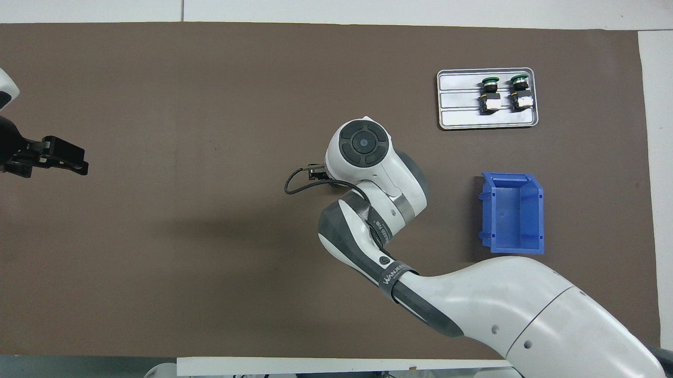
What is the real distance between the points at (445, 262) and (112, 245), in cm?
77.5
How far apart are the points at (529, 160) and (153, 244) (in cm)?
90.3
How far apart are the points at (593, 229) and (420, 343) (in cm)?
48.6
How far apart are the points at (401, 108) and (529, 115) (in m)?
0.30
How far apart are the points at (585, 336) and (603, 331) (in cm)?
1.8
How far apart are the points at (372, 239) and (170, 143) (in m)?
0.59
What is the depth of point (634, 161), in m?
0.85
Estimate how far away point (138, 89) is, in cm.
87.3
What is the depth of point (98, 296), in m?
0.82
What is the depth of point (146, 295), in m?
0.82
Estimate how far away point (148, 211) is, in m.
0.84
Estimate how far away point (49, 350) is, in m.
0.81
